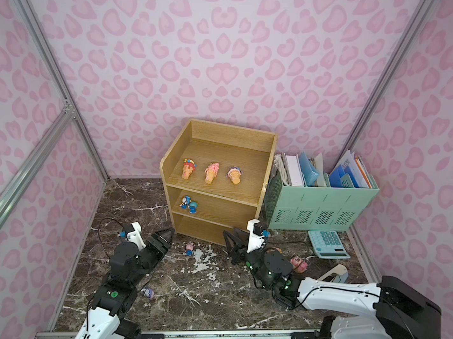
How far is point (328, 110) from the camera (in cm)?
100.2
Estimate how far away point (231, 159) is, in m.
0.843
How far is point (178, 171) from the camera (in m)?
0.808
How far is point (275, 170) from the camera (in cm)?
90.9
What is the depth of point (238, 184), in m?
0.755
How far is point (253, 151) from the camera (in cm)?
86.5
